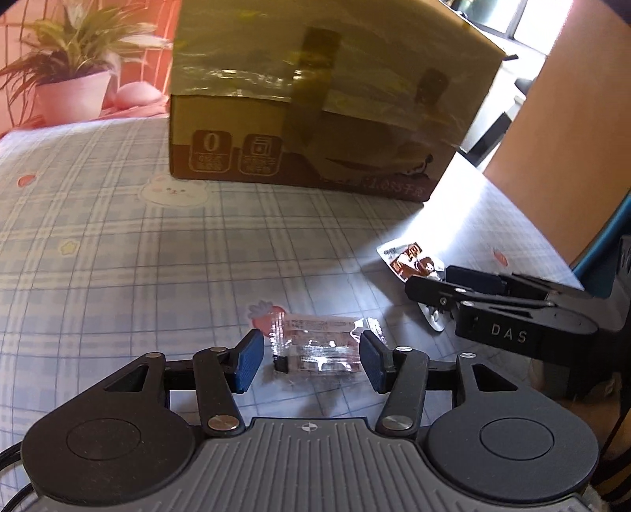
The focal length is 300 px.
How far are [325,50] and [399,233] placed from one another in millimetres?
183

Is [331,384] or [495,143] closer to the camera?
[331,384]

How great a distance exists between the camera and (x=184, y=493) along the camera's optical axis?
0.037 metres

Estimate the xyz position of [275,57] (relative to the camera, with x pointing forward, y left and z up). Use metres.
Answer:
(0.179, 0.025, 0.156)

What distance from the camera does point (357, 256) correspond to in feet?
0.795

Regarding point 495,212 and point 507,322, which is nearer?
point 507,322

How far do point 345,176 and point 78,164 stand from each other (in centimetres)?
28.8

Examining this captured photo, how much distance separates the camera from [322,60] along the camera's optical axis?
18.7 centimetres

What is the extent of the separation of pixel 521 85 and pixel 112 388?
1.132m

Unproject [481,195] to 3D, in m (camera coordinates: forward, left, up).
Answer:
(0.425, -0.291, 0.118)

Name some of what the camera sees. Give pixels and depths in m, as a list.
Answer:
- checked cloth [118, 256]: 0.178 m

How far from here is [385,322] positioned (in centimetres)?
20.3

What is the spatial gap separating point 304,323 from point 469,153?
1080mm

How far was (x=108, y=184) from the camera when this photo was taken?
221mm

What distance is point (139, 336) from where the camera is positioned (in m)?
0.148

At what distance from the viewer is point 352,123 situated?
0.231 m

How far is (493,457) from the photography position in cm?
4.2

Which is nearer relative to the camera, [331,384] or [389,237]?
[331,384]
